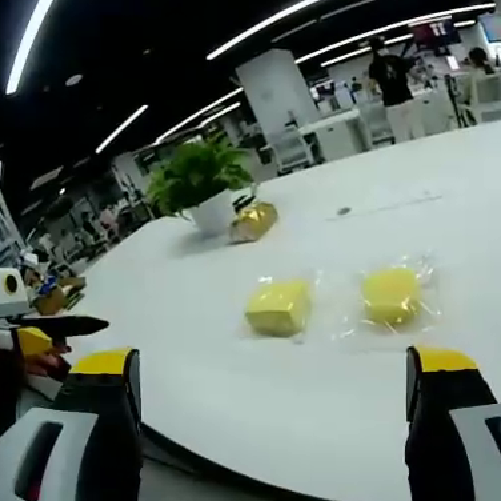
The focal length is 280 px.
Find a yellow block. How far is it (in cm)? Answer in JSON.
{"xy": [280, 305], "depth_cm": 38.4}
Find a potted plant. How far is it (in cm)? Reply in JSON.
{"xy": [195, 183], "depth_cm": 80.7}
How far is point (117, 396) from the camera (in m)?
0.067
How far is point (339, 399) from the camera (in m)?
0.253
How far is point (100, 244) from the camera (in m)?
4.890
